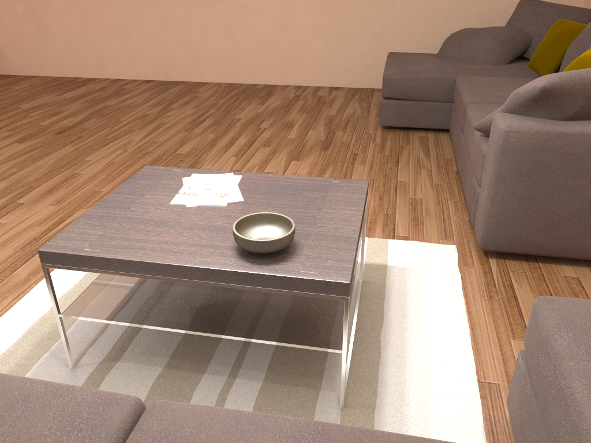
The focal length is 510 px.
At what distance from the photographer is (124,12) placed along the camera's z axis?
6747 millimetres

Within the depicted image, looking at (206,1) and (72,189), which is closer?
(72,189)

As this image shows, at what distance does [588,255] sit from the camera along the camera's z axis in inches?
105

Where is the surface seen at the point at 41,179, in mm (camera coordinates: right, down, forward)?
(-1926, -317, 3877)

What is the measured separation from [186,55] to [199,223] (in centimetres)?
545

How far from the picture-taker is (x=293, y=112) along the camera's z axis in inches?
219

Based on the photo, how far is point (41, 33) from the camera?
710 cm

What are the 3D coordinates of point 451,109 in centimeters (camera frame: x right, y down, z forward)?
(143, -103, 469)

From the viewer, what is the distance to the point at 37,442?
1.09 meters

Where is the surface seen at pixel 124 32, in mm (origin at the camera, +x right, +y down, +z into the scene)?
(-2296, -2536, 6867)

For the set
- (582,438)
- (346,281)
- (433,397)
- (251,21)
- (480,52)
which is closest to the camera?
(582,438)

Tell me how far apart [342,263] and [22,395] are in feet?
3.25

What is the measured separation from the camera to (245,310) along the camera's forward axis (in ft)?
6.46

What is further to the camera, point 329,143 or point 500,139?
point 329,143

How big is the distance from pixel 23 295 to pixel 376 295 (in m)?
1.74

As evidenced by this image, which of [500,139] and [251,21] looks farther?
[251,21]

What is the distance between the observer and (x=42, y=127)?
509 cm

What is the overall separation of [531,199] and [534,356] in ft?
4.22

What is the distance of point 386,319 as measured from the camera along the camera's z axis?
91.9 inches

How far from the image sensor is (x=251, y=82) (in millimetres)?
6832

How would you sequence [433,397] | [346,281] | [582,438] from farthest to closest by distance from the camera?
[433,397] → [346,281] → [582,438]

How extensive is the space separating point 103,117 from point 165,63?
74.6 inches

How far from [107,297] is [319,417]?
37.6 inches
